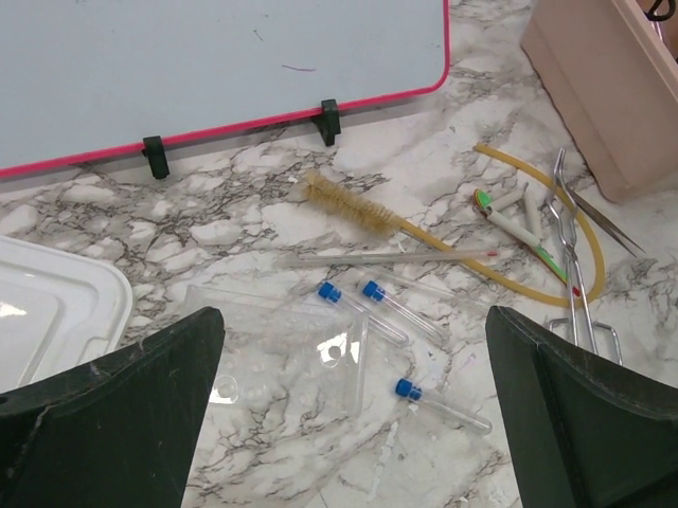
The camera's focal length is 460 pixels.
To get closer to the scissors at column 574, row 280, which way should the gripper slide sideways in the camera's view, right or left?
right
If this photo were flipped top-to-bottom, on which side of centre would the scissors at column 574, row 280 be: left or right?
right
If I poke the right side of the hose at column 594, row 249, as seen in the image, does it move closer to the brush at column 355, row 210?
yes
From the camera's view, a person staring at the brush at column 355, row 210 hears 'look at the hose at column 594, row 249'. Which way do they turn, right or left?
right
